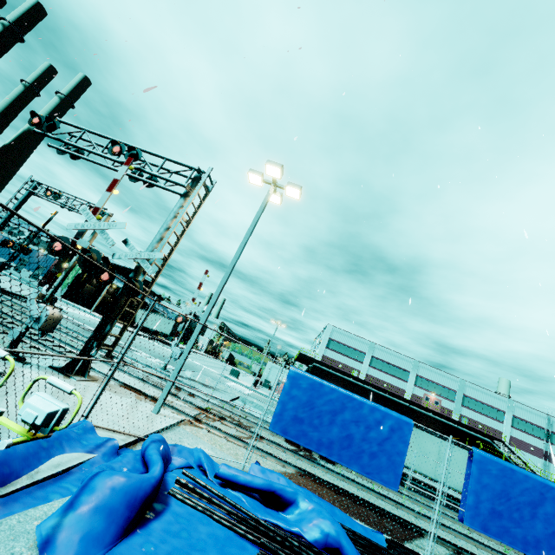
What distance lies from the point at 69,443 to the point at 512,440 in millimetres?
62137

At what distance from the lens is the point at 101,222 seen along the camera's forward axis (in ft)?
30.6

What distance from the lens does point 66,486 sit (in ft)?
13.7

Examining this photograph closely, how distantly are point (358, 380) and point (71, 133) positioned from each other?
150ft

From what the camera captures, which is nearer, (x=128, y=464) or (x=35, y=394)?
(x=35, y=394)

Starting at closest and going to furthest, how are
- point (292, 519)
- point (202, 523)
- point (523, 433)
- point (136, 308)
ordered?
point (202, 523)
point (292, 519)
point (136, 308)
point (523, 433)

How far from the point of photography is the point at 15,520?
3.30 metres

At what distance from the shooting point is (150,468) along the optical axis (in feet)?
15.8

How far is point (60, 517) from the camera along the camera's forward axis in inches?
131

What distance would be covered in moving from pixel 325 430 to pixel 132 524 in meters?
5.63

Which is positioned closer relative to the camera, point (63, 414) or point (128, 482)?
point (63, 414)

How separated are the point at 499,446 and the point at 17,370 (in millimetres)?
61555

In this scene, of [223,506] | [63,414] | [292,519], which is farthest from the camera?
[292,519]

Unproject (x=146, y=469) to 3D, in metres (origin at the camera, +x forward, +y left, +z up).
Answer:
(5.49, 2.60, -3.80)

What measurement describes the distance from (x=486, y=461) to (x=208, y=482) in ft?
25.3

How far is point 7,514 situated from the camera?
3293mm

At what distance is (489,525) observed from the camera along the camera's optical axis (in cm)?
735

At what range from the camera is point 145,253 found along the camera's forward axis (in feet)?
32.7

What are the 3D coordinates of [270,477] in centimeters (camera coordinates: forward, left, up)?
(724, 19, -521)

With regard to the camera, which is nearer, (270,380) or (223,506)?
(223,506)

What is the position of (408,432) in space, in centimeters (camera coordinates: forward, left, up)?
(813, -382, -454)

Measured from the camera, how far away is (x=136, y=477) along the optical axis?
165 inches

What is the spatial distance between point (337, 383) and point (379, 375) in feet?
24.5
